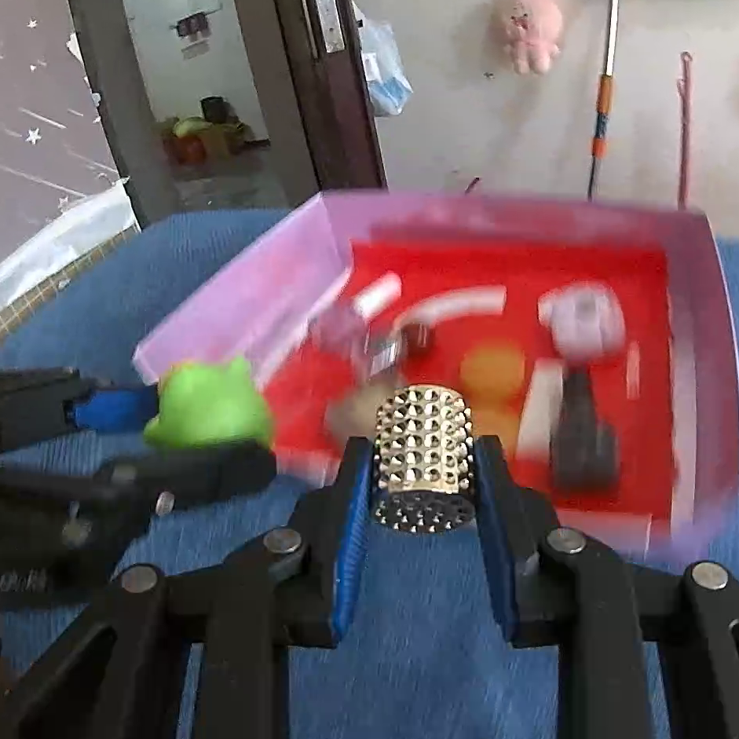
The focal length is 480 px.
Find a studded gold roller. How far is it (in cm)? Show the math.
Pixel: (421, 422)
Edge pixels: (374, 459), (471, 459)
Size in the image = 471 - 374 = 97 px
Real size: about 2.3 cm
Depth = focal length * real size / size in the image = 480 * 2.3 / 97 = 11.4 cm
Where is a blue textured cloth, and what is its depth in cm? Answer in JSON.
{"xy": [469, 703], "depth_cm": 14.6}
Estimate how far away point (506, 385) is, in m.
0.264
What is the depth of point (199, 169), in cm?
400.3
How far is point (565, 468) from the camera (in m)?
0.207
